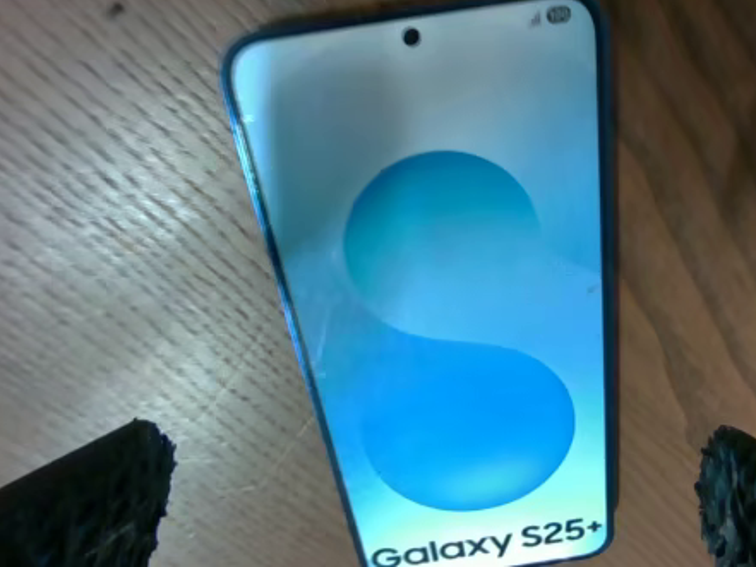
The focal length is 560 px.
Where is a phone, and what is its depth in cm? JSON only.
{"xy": [422, 115], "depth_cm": 11.8}
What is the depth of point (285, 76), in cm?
11.2
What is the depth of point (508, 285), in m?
0.13
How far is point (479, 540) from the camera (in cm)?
16.5
